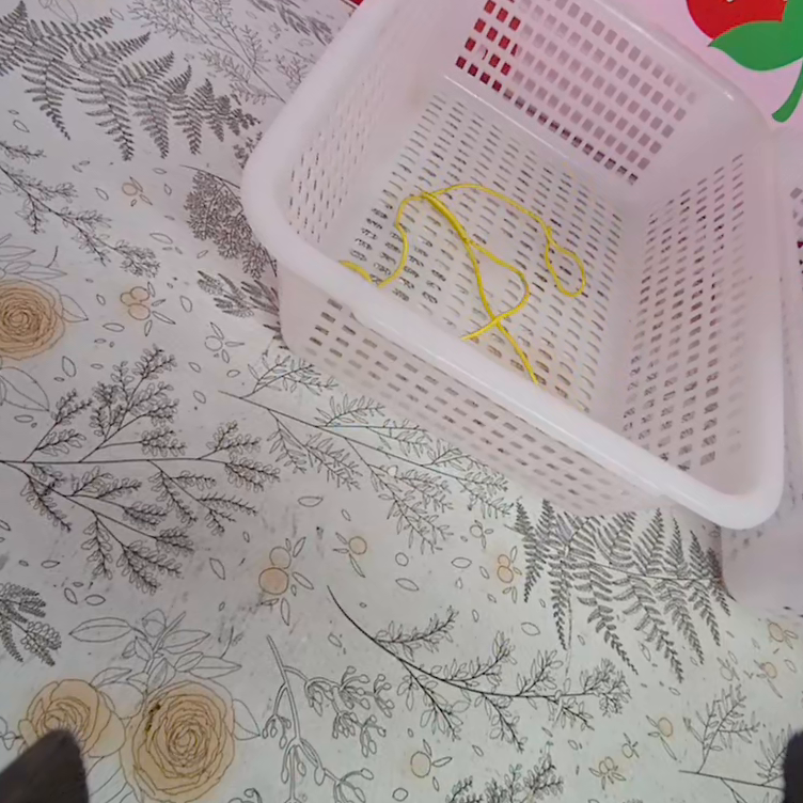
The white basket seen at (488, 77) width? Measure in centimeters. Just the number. 26.6
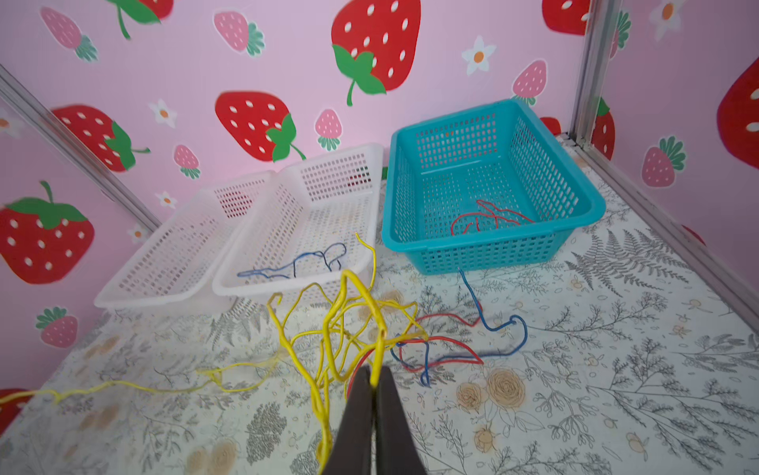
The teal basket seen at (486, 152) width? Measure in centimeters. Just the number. 26.2
